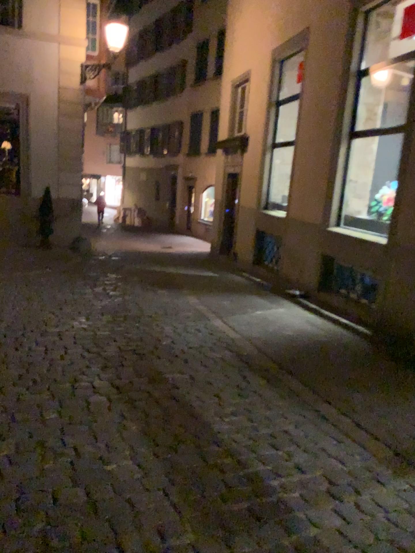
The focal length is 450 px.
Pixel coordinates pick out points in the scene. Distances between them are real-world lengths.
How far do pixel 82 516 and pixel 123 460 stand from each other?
1.51ft

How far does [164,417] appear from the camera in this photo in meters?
2.93

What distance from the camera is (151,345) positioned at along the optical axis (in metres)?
4.38

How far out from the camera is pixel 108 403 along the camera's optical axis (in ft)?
9.89

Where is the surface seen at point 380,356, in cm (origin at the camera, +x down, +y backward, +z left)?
(85, -447, -172)

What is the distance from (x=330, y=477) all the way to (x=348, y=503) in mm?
208

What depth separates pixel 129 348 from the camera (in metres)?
4.25

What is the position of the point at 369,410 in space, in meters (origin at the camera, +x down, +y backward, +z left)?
(1.03, -3.31, -1.20)

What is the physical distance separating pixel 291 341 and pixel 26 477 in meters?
3.27

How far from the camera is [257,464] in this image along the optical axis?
2.47 meters

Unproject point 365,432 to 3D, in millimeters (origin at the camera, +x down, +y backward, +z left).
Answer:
(1070, -2988, -1050)

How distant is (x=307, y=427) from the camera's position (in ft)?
9.81

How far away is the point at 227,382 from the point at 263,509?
5.19 ft

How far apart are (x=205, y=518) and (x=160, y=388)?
145 centimetres

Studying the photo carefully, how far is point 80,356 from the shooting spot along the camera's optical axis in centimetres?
386

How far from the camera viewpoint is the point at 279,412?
3.19 metres

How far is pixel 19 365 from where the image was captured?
11.5ft
